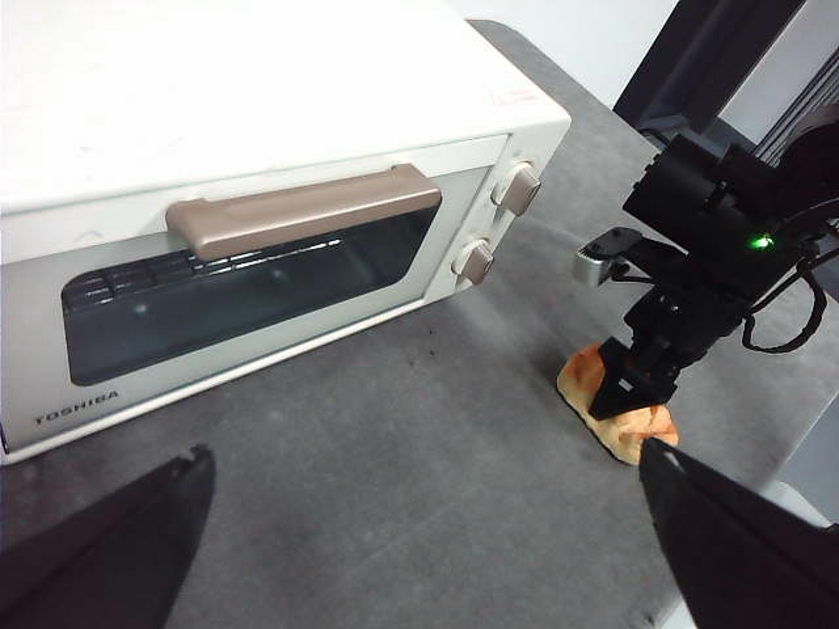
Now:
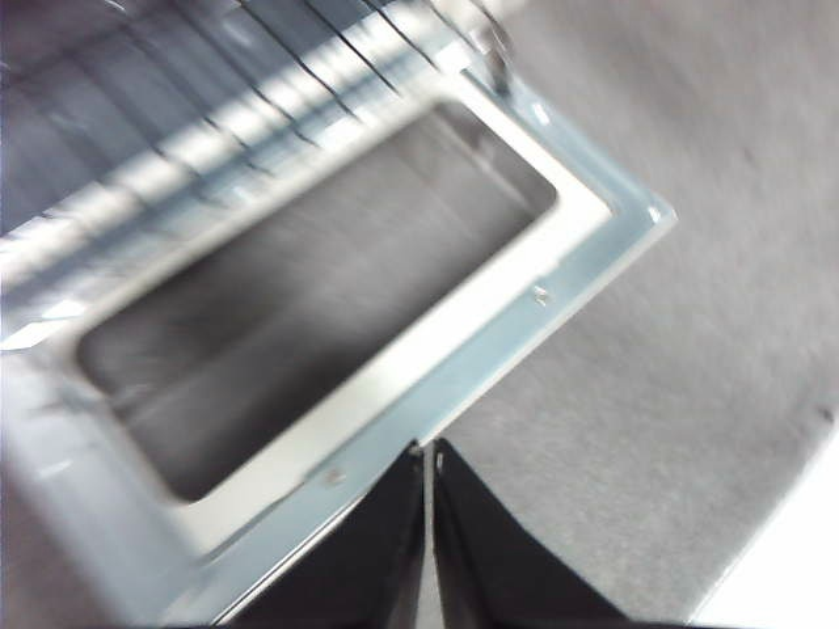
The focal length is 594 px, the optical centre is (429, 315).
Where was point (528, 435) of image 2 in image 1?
[438, 606]
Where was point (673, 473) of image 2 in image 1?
out of view
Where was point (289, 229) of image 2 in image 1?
[279, 413]
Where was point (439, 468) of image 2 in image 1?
on the gripper
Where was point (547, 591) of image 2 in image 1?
on the gripper
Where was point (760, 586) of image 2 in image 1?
out of view
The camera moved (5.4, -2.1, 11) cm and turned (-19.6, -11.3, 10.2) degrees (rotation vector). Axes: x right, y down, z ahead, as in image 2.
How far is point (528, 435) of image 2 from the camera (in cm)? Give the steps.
Same point in image 1: (438, 606)
Lens distortion: small
Without the rotation = (438, 606) rotated by (19.6, 11.3, -10.2) degrees = (582, 372)
Shift in y = 372 - 435 = -63 px
Pixels from centre = 372 - 315 = 57 px
Depth = (focal length * move down - pixels from centre * move ahead) / shift = (594 * (-2.1) - 57 * 11) / (-63) = (-1247.4 - 627) / (-63) = -1874.4 / (-63) = 29.8 cm
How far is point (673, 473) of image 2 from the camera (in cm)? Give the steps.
Same point in image 1: out of view, so can't triangulate
Depth by eye: about 28.9 cm
